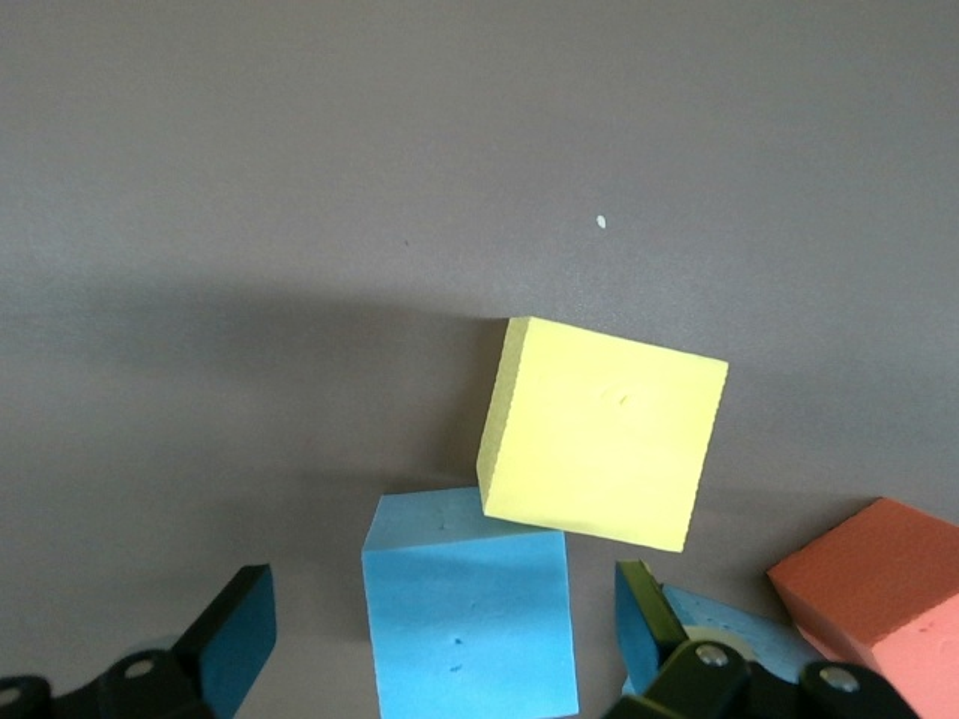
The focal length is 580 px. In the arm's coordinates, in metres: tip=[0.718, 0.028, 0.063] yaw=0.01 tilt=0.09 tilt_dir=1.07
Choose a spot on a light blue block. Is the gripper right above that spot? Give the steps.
Light blue block: pixel (468, 587)
Going straight down, the gripper lands at: (445, 562)
Gap right in the image: about 0.007 m
Gap up in the image: about -0.008 m
Image right, in the arm's axes = (cos(yaw), sin(yaw)) = (cos(0.01), sin(0.01)) = (1.000, 0.010)
Image up, in the arm's axes = (-sin(yaw), cos(yaw)) = (-0.010, 1.000)
Move = gap right * image right + gap up * image up = 0.007 * (1.000, 0.010) + (-0.008) * (-0.010, 1.000) = (0.007, -0.008) m
Target = tip + move = (0.718, 0.028) + (0.007, -0.008) = (0.725, 0.020) m
Distance to move = sqrt(0.007^2 + (-0.008)^2) = 0.011 m
Lined up (within 0.02 m)? 0.011 < 0.02, so yes
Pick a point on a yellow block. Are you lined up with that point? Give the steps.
Yellow block: pixel (597, 430)
Going straight down, the gripper lands at: (445, 562)
Gap right in the image: about 0.045 m
Gap up in the image: about 0.039 m
Image right, in the arm's axes = (cos(yaw), sin(yaw)) = (cos(0.01), sin(0.01)) = (1.000, 0.010)
Image up, in the arm's axes = (-sin(yaw), cos(yaw)) = (-0.010, 1.000)
Move = gap right * image right + gap up * image up = 0.045 * (1.000, 0.010) + 0.039 * (-0.010, 1.000) = (0.045, 0.039) m
Target = tip + move = (0.718, 0.028) + (0.045, 0.039) = (0.763, 0.067) m
Distance to move = sqrt(0.045^2 + 0.039^2) = 0.060 m
Lined up (within 0.02 m)? 0.060 >= 0.02, so no
